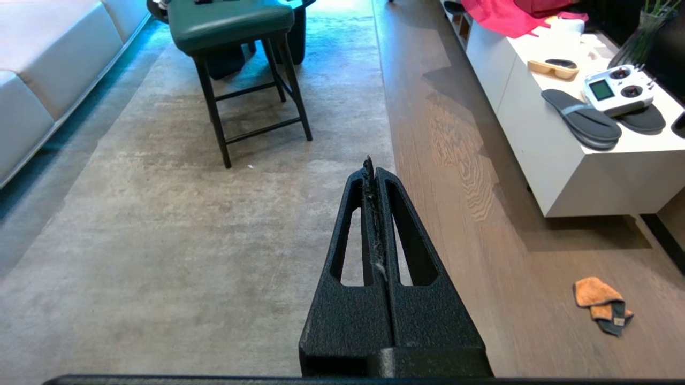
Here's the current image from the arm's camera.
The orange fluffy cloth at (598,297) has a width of 10.8 centimetres.
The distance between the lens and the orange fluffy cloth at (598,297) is 106.7 centimetres.
